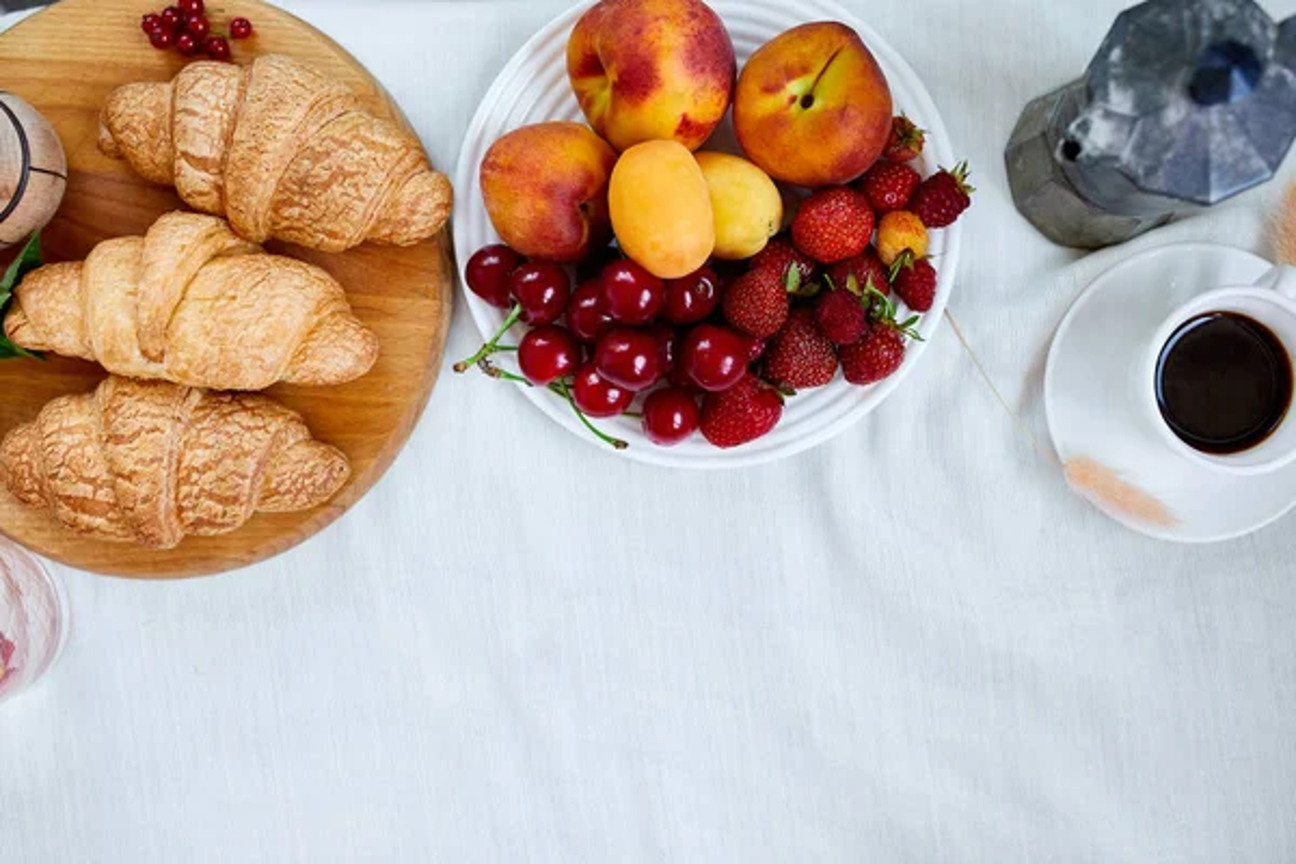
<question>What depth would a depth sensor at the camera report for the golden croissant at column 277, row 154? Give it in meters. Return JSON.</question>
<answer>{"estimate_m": 0.594}</answer>
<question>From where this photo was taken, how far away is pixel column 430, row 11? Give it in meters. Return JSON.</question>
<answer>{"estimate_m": 0.662}</answer>
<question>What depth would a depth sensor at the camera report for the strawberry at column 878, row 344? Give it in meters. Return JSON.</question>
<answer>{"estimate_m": 0.598}</answer>
